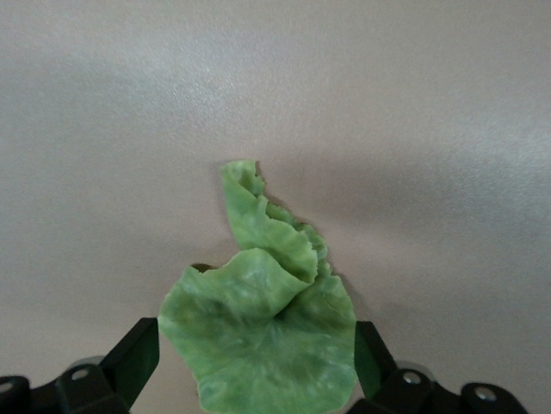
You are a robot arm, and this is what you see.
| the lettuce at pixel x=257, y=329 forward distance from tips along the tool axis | 0.4 in |
